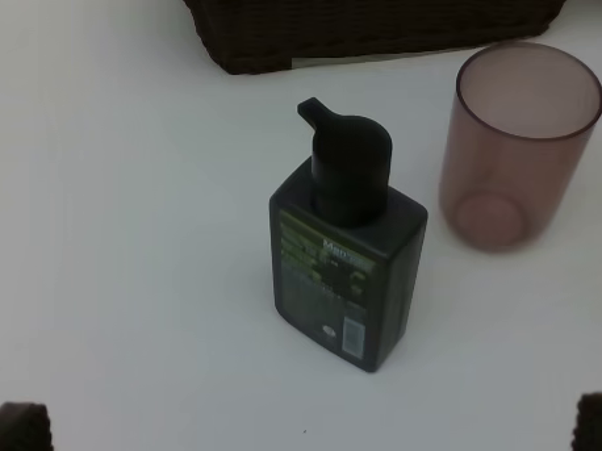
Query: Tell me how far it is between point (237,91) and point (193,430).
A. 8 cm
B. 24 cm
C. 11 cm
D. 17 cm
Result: B. 24 cm
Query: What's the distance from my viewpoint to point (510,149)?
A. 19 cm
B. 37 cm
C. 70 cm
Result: B. 37 cm
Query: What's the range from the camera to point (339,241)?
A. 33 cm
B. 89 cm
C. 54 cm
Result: A. 33 cm
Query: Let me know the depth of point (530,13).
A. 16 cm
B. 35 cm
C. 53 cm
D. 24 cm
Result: C. 53 cm
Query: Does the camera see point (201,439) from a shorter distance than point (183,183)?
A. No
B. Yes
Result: B. Yes
